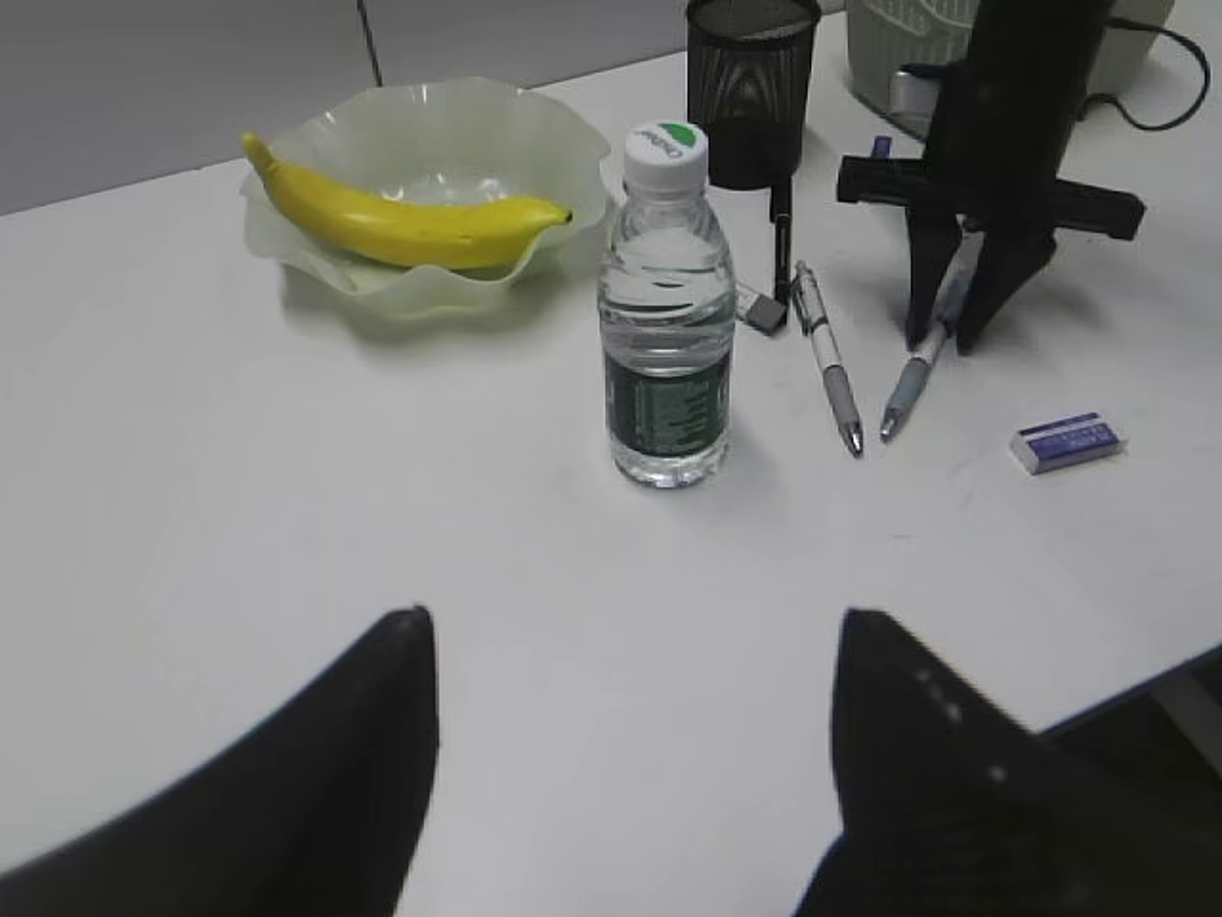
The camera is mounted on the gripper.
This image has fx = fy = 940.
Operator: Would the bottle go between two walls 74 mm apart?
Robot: Yes.
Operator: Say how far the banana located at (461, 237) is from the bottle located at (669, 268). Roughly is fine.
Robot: ~209 mm.
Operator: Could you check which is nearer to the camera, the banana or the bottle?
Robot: The bottle.
